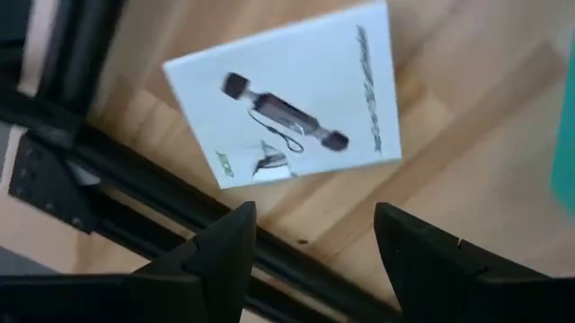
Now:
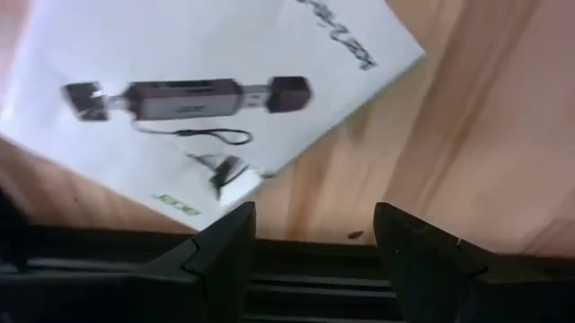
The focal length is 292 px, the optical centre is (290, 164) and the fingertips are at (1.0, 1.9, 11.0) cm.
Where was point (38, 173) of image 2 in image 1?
[137, 95]
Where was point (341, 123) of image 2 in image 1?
[348, 169]
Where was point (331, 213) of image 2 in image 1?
[300, 220]
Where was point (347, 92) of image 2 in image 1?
[360, 157]
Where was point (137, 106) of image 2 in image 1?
[259, 103]
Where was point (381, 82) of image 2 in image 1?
[376, 160]
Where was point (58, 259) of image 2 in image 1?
[99, 154]
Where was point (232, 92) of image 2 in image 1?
[312, 125]
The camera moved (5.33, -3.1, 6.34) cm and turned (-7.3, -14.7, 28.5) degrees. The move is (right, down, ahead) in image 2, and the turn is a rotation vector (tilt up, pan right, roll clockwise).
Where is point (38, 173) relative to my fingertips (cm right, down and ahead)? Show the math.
Match in image 1: (137, 95)
Lens distortion: small
Without the rotation = (137, 95) rotated by (7.3, 14.7, -28.5) degrees = (197, 124)
Disparity in x = 197 - 38 = 159 px
Pixels from centre = 197 - 290 = -93 px
Depth = (focal length * move right - pixels from centre * move ahead) / disparity = (292 * 5.33 - (-93) * 6.34) / 159 = (1556.36 - (-589.62)) / 159 = 2145.98 / 159 = 13.5 cm
Right of the camera: about -11.8 cm
Down from the camera: about 0.4 cm
Offset = (right, down, depth) - fingertips = (-11.8, 0.4, 13.5) - (1.0, 1.9, 11.0) = (-12.8, -1.5, 2.5) cm
Would the fingertips close on that exact spot? no
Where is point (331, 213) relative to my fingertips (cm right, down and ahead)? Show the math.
Match in image 1: (300, 220)
Lens distortion: small
Without the rotation = (300, 220) rotated by (7.3, 14.7, -28.5) degrees = (391, 155)
Disparity in x = 391 - 331 = 60 px
Pixels from centre = 391 - 290 = 101 px
Depth = (focal length * move right - pixels from centre * move ahead) / disparity = (292 * 5.33 - 101 * 6.34) / 60 = (1556.36 - 640.34) / 60 = 916.02 / 60 = 15.3 cm
Right of the camera = (x - centre x) * depth / focal length = (331 - 290) * 15.3 / 292 = 2.1 cm
Down from the camera = (y - centre y) * depth / focal length = (213 - 164) * 15.3 / 292 = 2.6 cm
Offset = (right, down, depth) - fingertips = (2.1, 2.6, 15.3) - (1.0, 1.9, 11.0) = (1.1, 0.7, 4.3) cm
Would the fingertips close on that exact spot? no
